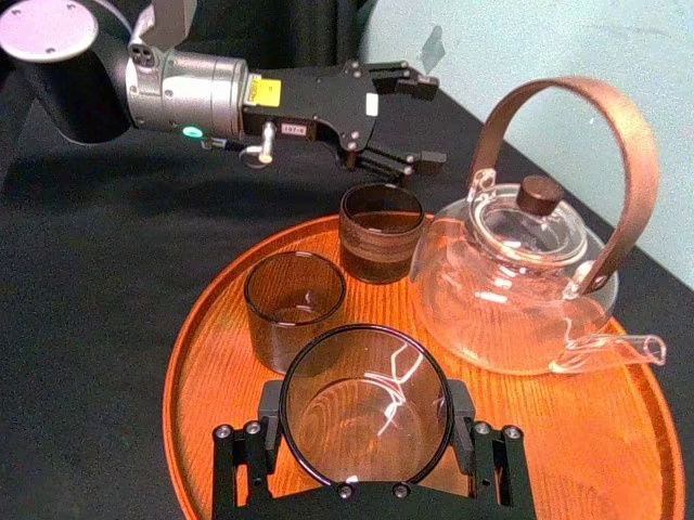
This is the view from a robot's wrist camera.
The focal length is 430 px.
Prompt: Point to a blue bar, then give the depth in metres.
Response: blue bar not visible

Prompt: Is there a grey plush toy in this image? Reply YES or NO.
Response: NO

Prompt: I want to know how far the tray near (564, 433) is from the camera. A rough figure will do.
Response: about 0.28 m

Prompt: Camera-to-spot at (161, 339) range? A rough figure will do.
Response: about 0.32 m

